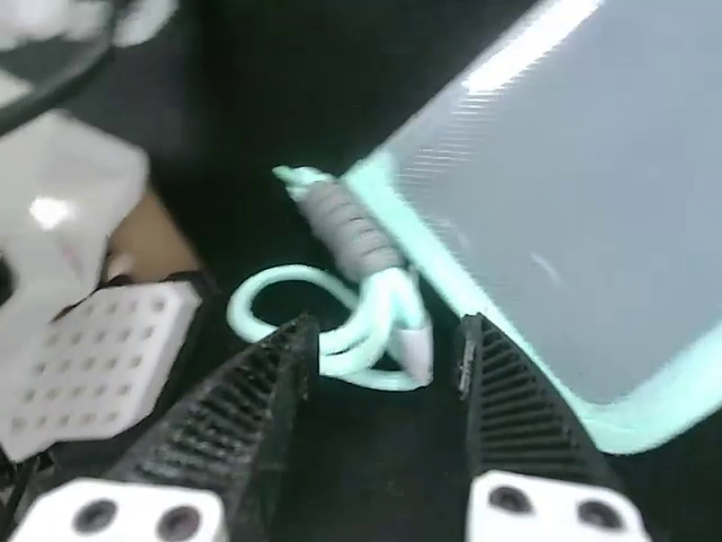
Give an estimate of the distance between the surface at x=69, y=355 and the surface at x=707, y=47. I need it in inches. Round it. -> 9 inches
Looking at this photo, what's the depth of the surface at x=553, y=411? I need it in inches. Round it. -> 4 inches
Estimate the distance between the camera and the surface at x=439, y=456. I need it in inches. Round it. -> 7 inches
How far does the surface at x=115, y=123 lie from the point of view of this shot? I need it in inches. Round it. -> 8 inches
